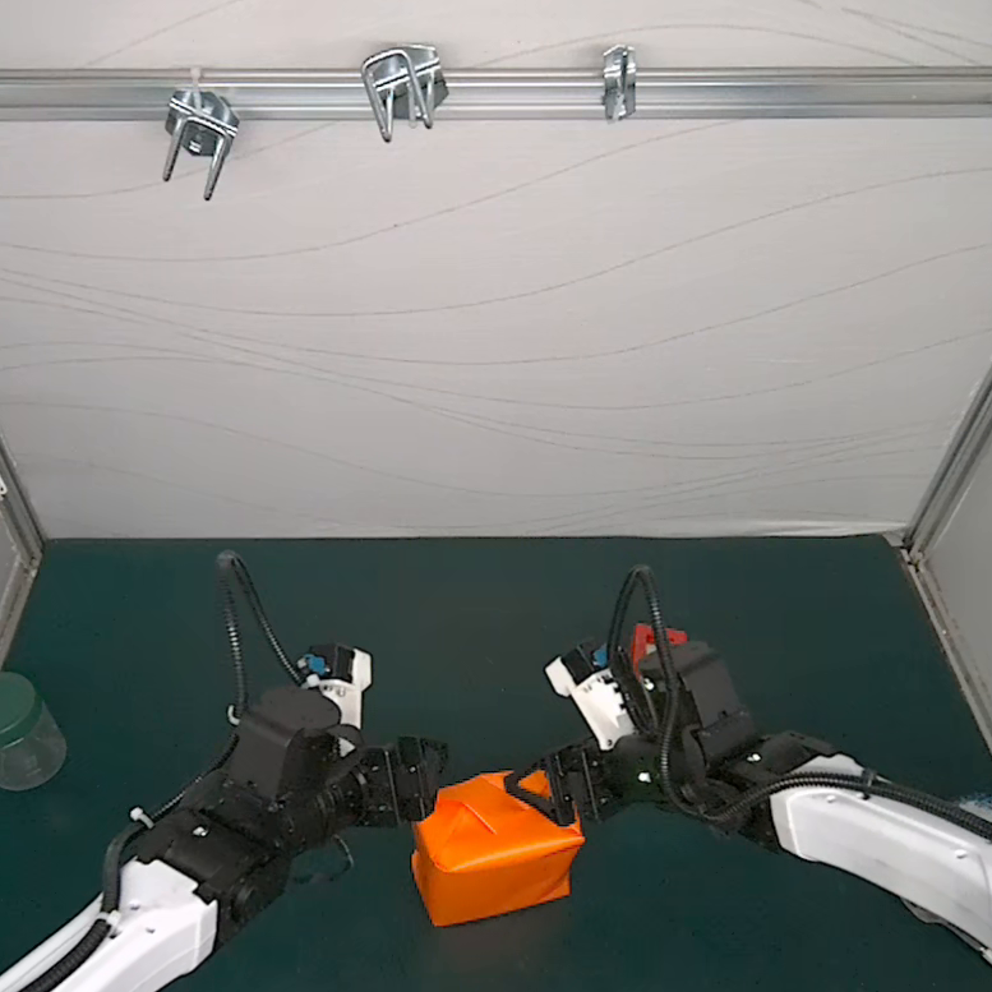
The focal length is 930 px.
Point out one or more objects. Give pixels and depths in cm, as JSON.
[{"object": "green lidded glass jar", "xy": [19, 742], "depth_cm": 94.0}]
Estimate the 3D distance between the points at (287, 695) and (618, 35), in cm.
64.0
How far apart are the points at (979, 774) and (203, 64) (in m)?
1.069
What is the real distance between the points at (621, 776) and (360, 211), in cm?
60.7
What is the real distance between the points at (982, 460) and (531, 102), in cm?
71.9
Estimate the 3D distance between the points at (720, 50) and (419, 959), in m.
0.863
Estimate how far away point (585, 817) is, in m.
0.775
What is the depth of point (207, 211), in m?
0.929
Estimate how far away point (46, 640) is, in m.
1.170
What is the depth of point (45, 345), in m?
1.039
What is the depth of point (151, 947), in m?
0.526
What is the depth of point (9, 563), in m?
1.239
